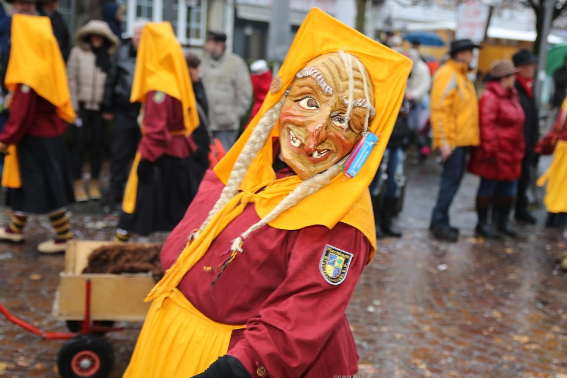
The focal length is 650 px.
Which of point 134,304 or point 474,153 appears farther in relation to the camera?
point 474,153

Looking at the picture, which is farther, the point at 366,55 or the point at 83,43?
the point at 83,43

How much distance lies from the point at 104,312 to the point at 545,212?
300 inches

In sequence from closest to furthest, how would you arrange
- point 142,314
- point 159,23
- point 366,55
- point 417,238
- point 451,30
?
point 366,55, point 142,314, point 159,23, point 417,238, point 451,30

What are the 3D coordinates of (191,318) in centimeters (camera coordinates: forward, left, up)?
(228, 32, -45)

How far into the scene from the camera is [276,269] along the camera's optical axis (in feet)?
7.10

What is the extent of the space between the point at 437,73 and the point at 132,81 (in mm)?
3644

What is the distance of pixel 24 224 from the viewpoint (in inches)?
258

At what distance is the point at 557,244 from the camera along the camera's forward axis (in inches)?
316

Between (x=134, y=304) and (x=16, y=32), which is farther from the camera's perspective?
(x=16, y=32)

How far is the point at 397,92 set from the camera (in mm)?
2199

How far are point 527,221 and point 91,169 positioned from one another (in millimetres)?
6183

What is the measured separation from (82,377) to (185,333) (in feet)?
6.25

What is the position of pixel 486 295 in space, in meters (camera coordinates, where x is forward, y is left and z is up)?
(6.07, -1.89, -0.99)

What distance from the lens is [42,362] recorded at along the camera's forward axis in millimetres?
4208

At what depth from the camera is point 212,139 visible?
6434mm

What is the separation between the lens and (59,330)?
15.3 ft

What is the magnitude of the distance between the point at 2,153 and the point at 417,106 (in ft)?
28.2

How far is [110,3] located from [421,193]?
5.69 meters

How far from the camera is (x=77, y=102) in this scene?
345 inches

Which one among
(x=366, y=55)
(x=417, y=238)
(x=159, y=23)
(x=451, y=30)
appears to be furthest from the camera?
(x=451, y=30)

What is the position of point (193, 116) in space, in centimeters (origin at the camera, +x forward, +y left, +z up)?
(581, 80, 65)

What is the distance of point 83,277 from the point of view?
12.4 ft
